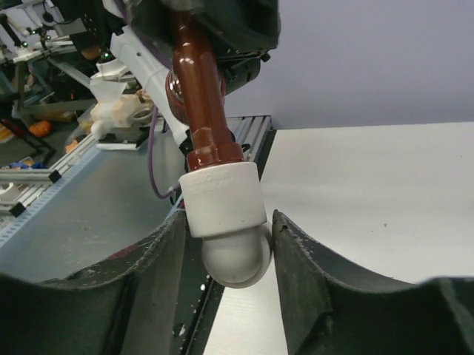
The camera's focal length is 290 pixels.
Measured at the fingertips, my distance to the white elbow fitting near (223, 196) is 0.029 m.
